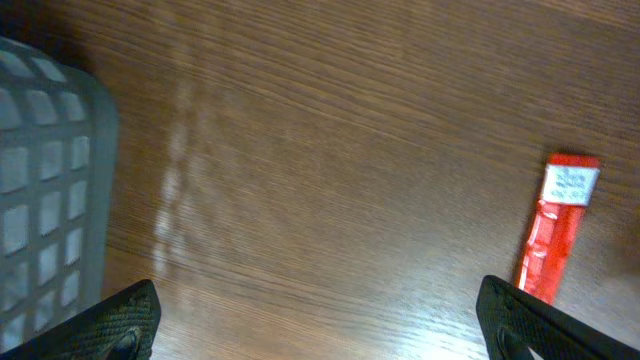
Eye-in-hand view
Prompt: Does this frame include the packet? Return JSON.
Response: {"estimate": true}

